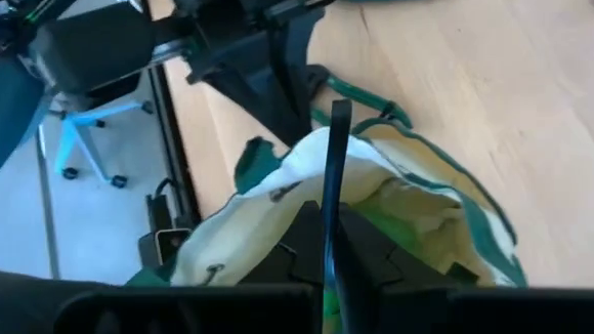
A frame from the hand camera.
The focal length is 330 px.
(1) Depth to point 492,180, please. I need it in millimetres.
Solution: Point 492,180 is at a depth of 242 mm.
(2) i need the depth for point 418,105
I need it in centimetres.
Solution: Relative to the camera, point 418,105 sits at a depth of 27 cm.
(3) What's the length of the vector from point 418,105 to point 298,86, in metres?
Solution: The estimated distance from point 298,86 to point 418,105 is 0.13 m.
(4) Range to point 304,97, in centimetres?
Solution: Measured from the camera, point 304,97 is 19 cm away.
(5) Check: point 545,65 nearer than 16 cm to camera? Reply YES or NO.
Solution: NO.
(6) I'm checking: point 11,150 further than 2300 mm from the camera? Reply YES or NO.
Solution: NO.
